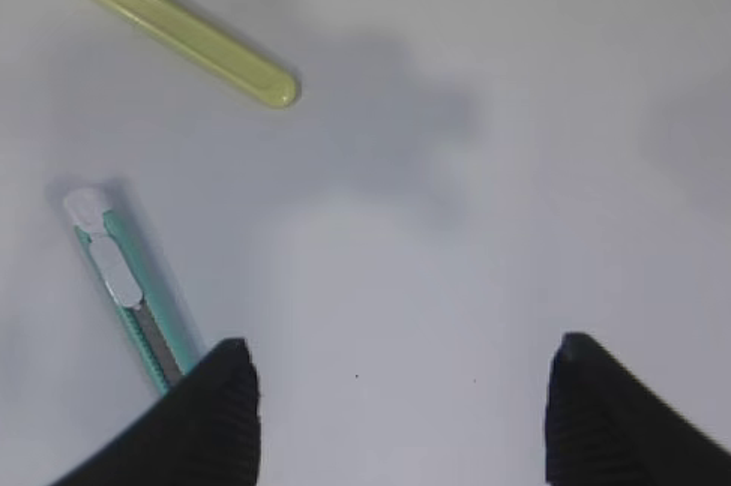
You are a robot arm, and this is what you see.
From the fingertips, the distance to the teal utility knife comes to 18.7 cm.
